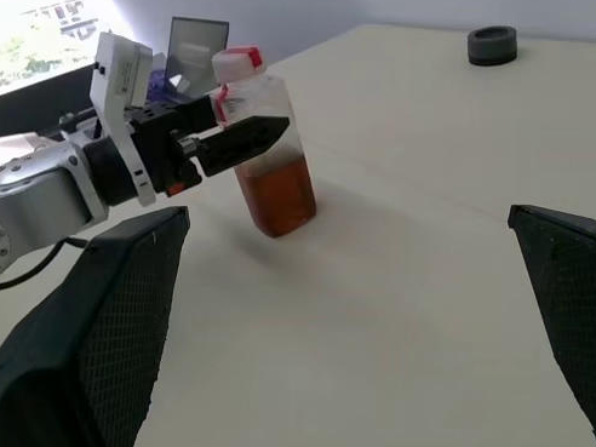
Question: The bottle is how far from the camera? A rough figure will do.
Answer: 41 cm.

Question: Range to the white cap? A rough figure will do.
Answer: 37 cm.

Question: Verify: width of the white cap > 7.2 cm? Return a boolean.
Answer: False

